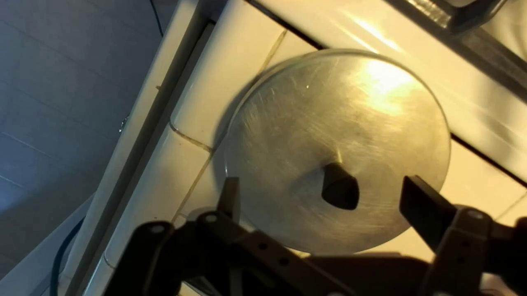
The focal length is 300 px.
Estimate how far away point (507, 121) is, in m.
0.220
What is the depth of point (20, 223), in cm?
152.9
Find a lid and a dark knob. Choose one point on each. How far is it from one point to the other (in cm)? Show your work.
Lid: pixel (288, 123), depth ≈ 19.7 cm
Dark knob: pixel (341, 193), depth ≈ 17.4 cm
Gap across the image ≈ 5.1 cm
Depth gap = 19.7 − 17.4 = 2.3 cm
Distance = √(gap across the image² + depth gap²) = √(5.1² + 2.3²) = 5.6 cm
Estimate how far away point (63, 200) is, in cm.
145.6
